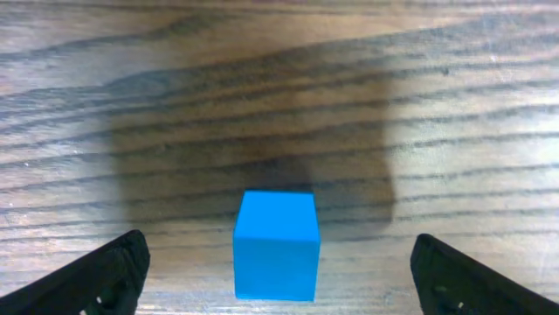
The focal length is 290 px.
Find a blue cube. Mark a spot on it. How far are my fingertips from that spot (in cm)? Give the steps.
Where the fingertips would meet: pixel (279, 248), depth ≈ 9.9 cm
Blue cube: pixel (276, 234), depth ≈ 8.2 cm
Ahead = object depth − fingertip depth = 8.2 − 9.9 = -1.7 cm
Right of the fingertips ≈ -0.1 cm
Down from the fingertips ≈ -0.9 cm
Distance = √(ahead² + right² + down²) = √((-1.7)² + (-0.1)² + (-0.9)²) = 1.9 cm
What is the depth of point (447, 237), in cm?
11.0
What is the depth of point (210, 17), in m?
0.082
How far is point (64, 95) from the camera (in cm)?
9.1
